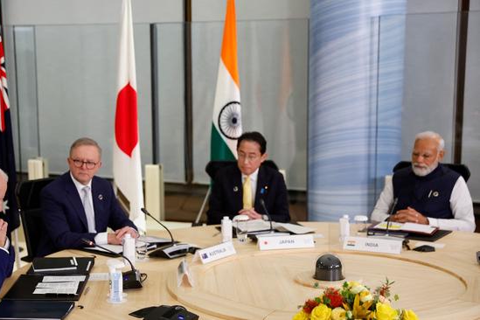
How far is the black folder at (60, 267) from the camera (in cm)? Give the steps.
Edge pixels: (30, 266), (93, 265)
Physical size ≈ 30.7 cm
Size in the image = √((93 − 30)² + (266 − 265)²) = 63 px
Focal length ≈ 640 px
Depth = focal length × physical size ÷ size in the image = 640 × 30.7 ÷ 63 = 311.9 cm
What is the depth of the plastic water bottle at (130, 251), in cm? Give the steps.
Edge pixels: (129, 234), (131, 265)
Physical size ≈ 15.6 cm
Size in the image = √((131 − 129)² + (265 − 234)²) = 31 px
Depth = focal length × physical size ÷ size in the image = 640 × 15.6 ÷ 31 = 322.1 cm
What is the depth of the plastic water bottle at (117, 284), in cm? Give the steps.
Edge pixels: (115, 259), (115, 303)
Physical size ≈ 18.6 cm
Size in the image = 303 − 259 = 44 px
Depth = focal length × physical size ÷ size in the image = 640 × 18.6 ÷ 44 = 270.5 cm
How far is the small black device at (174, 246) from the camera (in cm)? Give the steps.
Edge pixels: (141, 209), (190, 250)
Physical size ≈ 34.4 cm
Size in the image = √((190 − 141)² + (250 − 209)²) = 64 px
Depth = focal length × physical size ÷ size in the image = 640 × 34.4 ÷ 64 = 344.0 cm
